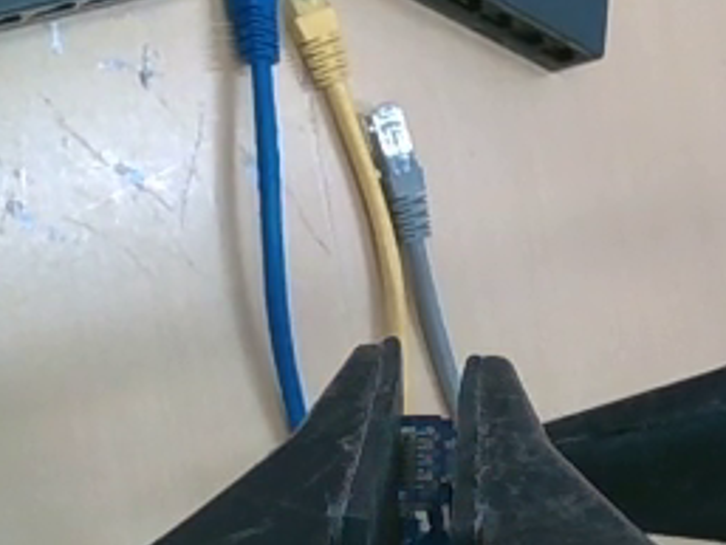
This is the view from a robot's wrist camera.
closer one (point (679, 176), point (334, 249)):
point (334, 249)
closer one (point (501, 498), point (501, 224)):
point (501, 498)
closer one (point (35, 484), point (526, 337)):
point (35, 484)
